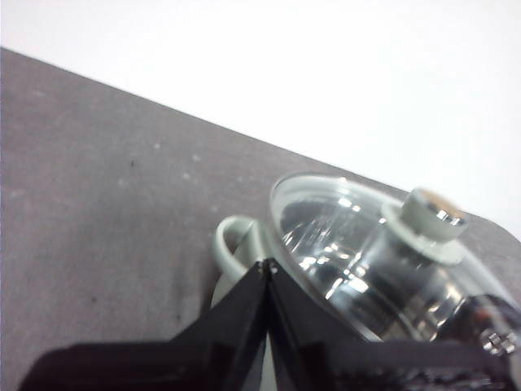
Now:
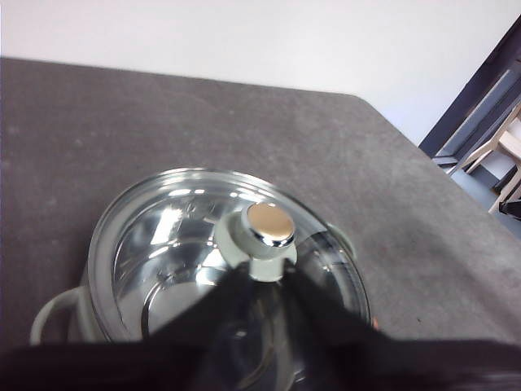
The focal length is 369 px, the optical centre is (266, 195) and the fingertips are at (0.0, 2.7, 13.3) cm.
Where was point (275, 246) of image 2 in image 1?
[447, 221]
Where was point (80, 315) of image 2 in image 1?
[251, 242]
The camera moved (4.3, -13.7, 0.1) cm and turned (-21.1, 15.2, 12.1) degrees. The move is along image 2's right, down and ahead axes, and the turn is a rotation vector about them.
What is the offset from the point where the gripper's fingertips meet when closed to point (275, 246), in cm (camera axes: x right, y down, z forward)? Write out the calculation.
Same point in image 1: (447, 221)
Lens distortion: small
Without the rotation = (447, 221) rotated by (21.1, -15.2, -12.1) degrees = (331, 58)
Disparity in y = 58 − 246 = -188 px
Pixels from centre = 58 − 195 = -137 px
Depth = (focal length × move down − pixels from centre × move ahead) / disparity = (369 × (-13.7) − (-137) × 0.1) / (-188) = (-5055.3 − (-13.7)) / (-188) = -5041.6 / (-188) = 26.8 cm
Right of the camera = (x − centre x) × depth / focal length = (275 − 266) × 26.8 / 369 = 0.7 cm
Down from the camera = (y − centre y) × depth / focal length = (246 − 195) × 26.8 / 369 = 3.7 cm
Offset = (right, down, depth) − fingertips = (0.7, 3.7, 26.8) − (0.0, 2.7, 13.3) = (0.7, 1.0, 13.5) cm
Between the fingers? no
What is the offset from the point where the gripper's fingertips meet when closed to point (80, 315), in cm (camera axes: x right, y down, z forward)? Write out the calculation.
Same point in image 1: (251, 242)
Lens distortion: small
Without the rotation = (251, 242) rotated by (21.1, -15.2, -12.1) degrees = (144, 117)
Disparity in y = 117 − 315 = -198 px
Pixels from centre = 117 − 195 = -78 px
Depth = (focal length × move down − pixels from centre × move ahead) / disparity = (369 × (-13.7) − (-78) × 0.1) / (-198) = (-5055.3 − (-7.8)) / (-198) = -5047.5 / (-198) = 25.5 cm
Right of the camera = (x − centre x) × depth / focal length = (80 − 266) × 25.5 / 369 = -12.9 cm
Down from the camera = (y − centre y) × depth / focal length = (315 − 195) × 25.5 / 369 = 8.3 cm
Offset = (right, down, depth) − fingertips = (-12.9, 8.3, 25.5) − (0.0, 2.7, 13.3) = (-12.9, 5.6, 12.2) cm
Between the fingers? no
